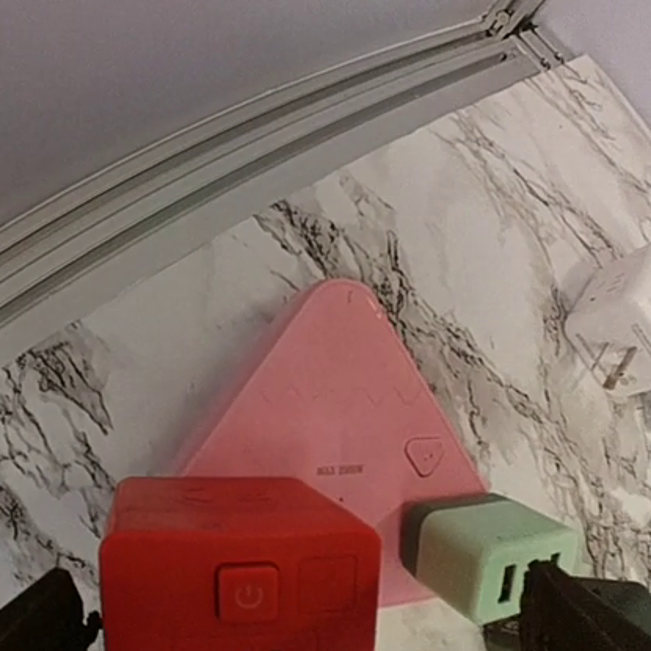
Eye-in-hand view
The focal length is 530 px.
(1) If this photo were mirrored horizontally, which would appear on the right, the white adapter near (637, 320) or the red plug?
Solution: the red plug
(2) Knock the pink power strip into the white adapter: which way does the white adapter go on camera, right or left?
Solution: right
